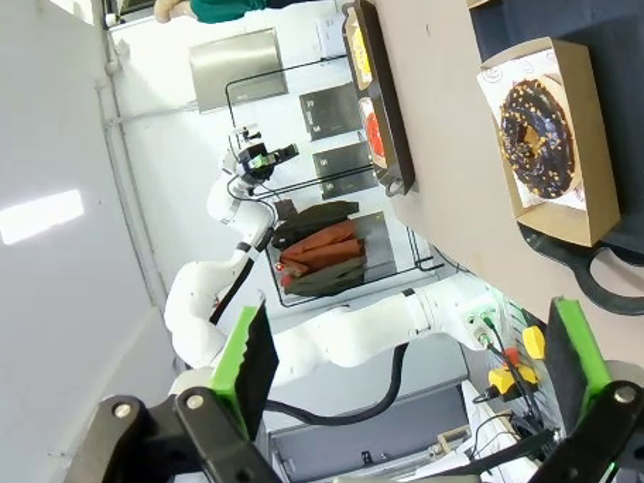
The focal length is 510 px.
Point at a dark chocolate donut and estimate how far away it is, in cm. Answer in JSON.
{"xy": [535, 134], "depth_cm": 37.4}
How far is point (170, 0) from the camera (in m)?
2.807
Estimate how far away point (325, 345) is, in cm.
102.5
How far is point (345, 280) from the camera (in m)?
4.258
